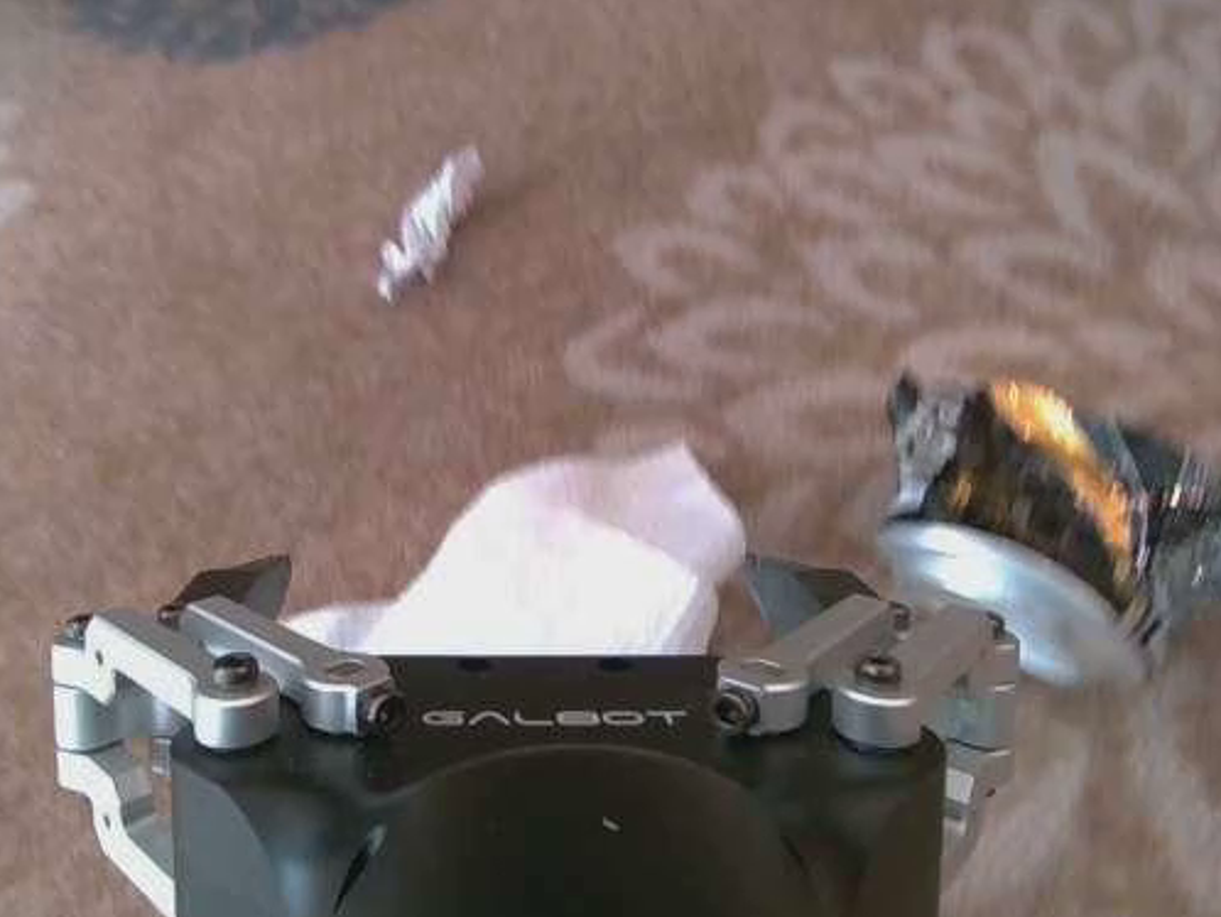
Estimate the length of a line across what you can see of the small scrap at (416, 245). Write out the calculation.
Actual size ~ 7.8 cm
Edges: (385, 298), (475, 148)
Size in pixels = sqrt((475 - 385)**2 + (298 - 148)**2) = 175 px
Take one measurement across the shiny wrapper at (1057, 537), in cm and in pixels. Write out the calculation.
Actual size ~ 8.8 cm
Edges: (896, 471), (1220, 605)
Size in pixels = sqrt((1220 - 896)**2 + (605 - 471)**2) = 351 px
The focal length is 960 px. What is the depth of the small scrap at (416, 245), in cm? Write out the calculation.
Distance from the camera = focal length * actual size / size in pixels = 960 * 7.8 / 175 = 42.8 cm
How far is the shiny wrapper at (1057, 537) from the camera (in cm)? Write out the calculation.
Distance from the camera = focal length * actual size / size in pixels = 960 * 8.8 / 351 = 24.1 cm
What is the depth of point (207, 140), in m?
0.517
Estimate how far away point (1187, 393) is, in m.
0.297
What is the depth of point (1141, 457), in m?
0.266
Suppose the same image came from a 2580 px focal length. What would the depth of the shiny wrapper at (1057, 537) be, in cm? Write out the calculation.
Distance from the camera = focal length * actual size / size in pixels = 2580 * 8.8 / 351 = 64.7 cm
